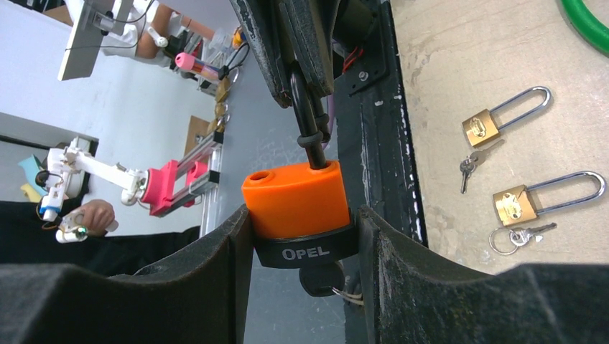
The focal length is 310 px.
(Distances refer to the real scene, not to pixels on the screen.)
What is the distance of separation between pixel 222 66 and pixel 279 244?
2.823 feet

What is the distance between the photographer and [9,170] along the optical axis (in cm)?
214.2

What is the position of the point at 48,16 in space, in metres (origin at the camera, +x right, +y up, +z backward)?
(-1.980, 1.220, -2.332)

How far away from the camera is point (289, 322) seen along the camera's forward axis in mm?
448

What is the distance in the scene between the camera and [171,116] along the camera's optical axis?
2.750 m

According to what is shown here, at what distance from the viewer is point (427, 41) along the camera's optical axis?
0.384 m

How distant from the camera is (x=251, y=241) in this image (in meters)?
0.119

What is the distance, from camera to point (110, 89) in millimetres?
2483

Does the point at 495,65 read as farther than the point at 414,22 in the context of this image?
No

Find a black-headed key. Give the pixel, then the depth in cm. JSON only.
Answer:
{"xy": [321, 278], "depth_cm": 14.0}

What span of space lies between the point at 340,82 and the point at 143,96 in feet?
8.716

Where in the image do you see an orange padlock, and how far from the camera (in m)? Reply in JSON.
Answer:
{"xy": [294, 199], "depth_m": 0.125}

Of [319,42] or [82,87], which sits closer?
[319,42]

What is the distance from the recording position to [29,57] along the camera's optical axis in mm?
2172

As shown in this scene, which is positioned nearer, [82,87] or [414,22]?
[414,22]

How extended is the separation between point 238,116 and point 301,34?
26.60 inches

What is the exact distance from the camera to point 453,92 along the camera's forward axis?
0.340 m

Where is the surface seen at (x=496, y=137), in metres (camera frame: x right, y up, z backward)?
(0.176, 0.037, -0.292)

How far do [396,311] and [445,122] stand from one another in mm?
307
